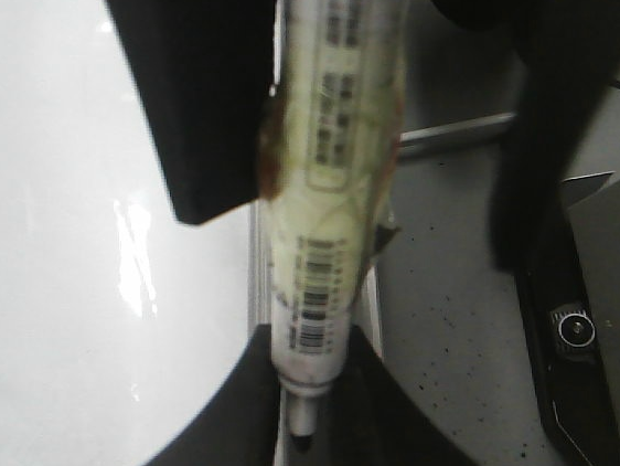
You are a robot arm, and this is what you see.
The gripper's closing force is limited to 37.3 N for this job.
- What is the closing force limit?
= The closing force limit is 37.3 N.
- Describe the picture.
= A close-up shows a pale, marker-like cylinder with a barcode and a narrow dark-ended tip pointing down, among dark gripper parts, with a glossy white surface on the left and a grey one on the right.
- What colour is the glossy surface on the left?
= White.
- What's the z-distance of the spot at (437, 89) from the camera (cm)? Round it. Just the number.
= 123
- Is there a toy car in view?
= No, there isn't.
